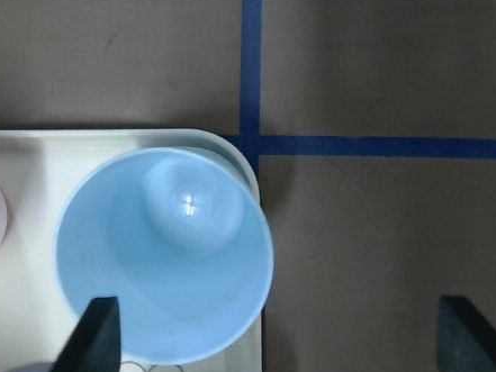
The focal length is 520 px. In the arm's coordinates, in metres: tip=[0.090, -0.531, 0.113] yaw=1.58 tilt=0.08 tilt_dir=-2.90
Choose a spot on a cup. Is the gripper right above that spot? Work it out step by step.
Cup: at (164, 230)
Going straight down, the gripper lands at: (273, 226)
Offset right in the image ≈ -0.055 m
Offset up in the image ≈ 0.000 m
Image right, in the arm's axes = (cos(yaw), sin(yaw)) = (cos(1.58), sin(1.58)) = (-0.009, 1.000)
Image up, in the arm's axes = (-sin(yaw), cos(yaw)) = (-1.000, -0.009)
Move = offset right × image right + offset up × image up = -0.055 × (-0.009, 1.000) + 0.000 × (-1.000, -0.009) = (0.000, -0.055) m
Goal = tip + move = (0.090, -0.531) + (0.000, -0.055) = (0.090, -0.586) m
Distance to move = √(0.000² + (-0.055)²) = 0.055 m
Lined up (within 0.02 m)? 0.055 ≥ 0.02, so no
